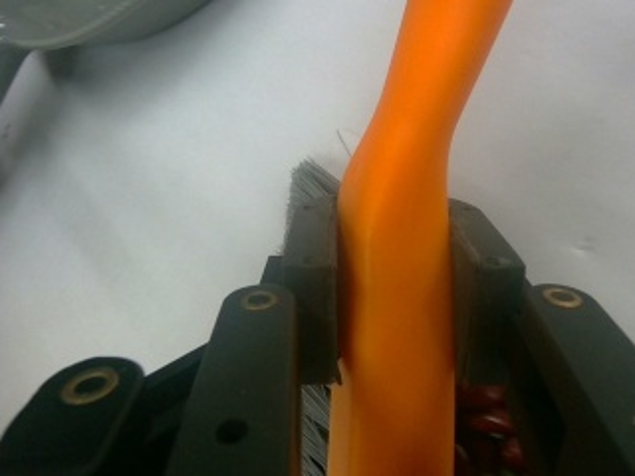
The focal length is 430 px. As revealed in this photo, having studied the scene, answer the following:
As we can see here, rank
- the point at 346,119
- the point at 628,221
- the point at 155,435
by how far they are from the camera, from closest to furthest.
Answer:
1. the point at 155,435
2. the point at 628,221
3. the point at 346,119

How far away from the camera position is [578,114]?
11.3 cm

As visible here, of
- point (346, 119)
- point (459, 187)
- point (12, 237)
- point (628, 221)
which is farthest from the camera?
point (12, 237)

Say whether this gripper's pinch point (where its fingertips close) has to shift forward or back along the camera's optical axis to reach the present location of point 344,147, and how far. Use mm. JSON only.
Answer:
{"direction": "forward", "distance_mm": 34}

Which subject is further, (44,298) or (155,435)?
(44,298)

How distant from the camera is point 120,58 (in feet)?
0.681

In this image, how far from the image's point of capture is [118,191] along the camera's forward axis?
0.637 ft

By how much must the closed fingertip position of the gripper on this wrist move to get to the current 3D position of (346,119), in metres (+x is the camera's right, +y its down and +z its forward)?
(-0.008, -0.047, 0.035)

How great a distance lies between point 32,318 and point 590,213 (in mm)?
230

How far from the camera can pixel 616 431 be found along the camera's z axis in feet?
0.143

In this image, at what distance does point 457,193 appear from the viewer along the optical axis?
125 mm

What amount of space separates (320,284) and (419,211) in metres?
0.023

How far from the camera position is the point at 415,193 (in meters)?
0.077

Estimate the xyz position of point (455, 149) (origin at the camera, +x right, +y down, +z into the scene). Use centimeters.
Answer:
(4.2, -2.7, 12.7)

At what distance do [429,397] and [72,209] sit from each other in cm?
19.0

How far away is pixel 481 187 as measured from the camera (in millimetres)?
122

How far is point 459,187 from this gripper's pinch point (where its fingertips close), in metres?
0.035

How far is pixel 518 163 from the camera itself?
11.8cm

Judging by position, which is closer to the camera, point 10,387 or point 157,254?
point 157,254

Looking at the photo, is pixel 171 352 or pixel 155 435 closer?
pixel 155 435

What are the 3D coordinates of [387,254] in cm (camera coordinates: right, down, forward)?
(1.3, 0.3, 7.9)

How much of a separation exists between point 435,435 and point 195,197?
0.129m

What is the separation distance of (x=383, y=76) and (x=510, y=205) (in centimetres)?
6.1

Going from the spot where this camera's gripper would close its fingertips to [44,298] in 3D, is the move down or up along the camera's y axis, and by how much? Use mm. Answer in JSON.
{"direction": "down", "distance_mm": 21}

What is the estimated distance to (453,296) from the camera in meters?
0.082

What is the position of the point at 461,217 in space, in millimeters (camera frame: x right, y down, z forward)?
(30, -4, 89)

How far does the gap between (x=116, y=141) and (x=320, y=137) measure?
4.09 inches
